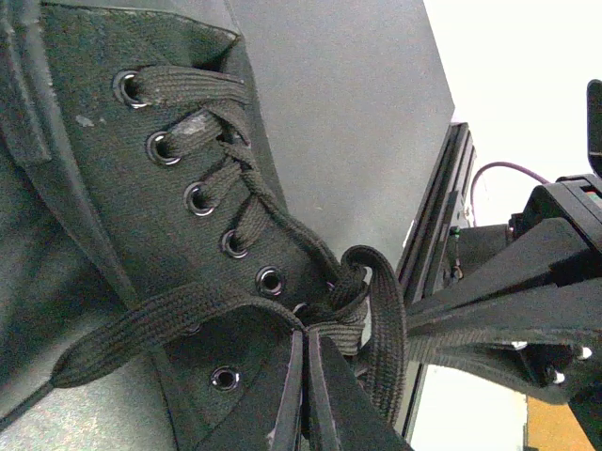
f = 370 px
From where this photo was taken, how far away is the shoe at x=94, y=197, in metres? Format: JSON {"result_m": 0.094}
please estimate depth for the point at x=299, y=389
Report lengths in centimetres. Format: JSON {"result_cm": 6.9}
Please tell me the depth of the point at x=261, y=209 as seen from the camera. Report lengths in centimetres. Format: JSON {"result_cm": 11.4}
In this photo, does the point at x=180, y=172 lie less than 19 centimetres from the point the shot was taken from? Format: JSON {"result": true}
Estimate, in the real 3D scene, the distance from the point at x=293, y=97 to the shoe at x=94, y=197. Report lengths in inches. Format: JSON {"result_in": 6.2}
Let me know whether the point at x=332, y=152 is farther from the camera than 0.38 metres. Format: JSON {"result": false}
